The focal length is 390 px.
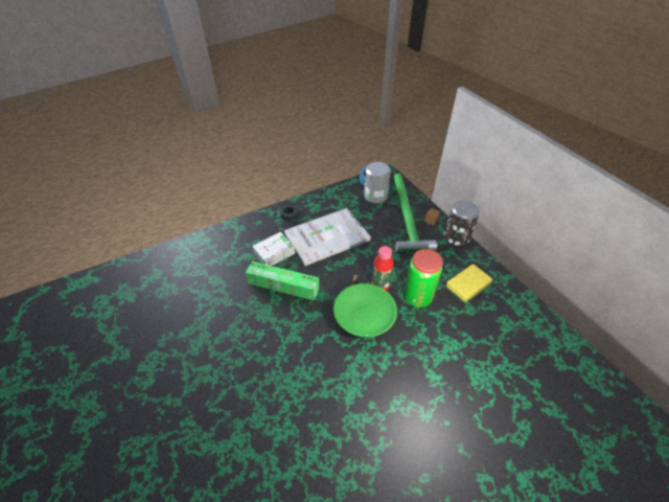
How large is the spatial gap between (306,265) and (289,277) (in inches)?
3.92

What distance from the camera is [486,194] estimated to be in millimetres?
1395

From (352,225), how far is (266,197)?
1276 millimetres

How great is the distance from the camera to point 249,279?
1021 millimetres

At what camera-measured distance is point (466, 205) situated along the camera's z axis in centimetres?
107.9

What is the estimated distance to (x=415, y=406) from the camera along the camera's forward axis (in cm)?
81.9

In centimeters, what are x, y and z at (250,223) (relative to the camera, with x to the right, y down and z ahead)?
(-25.4, -8.4, 119.0)

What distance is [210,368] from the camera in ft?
2.871

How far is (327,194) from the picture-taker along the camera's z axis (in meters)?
1.283

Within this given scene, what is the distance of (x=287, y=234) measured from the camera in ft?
3.745

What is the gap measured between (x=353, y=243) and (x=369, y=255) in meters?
0.058

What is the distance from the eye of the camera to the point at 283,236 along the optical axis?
1109mm

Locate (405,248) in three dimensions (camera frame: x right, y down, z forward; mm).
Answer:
(196, -7, 1096)

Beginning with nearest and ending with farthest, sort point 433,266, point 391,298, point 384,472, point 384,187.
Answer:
point 384,472 < point 433,266 < point 391,298 < point 384,187

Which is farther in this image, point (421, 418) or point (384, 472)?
point (421, 418)

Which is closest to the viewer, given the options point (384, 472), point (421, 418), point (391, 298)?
point (384, 472)

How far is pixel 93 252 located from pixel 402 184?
1.665 metres

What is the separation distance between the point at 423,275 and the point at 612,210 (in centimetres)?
55.5

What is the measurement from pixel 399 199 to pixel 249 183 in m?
1.406

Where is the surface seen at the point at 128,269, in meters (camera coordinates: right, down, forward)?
(-0.560, 0.050, 1.068)

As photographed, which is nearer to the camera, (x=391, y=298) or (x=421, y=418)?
(x=421, y=418)

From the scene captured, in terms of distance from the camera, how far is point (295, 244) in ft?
3.662
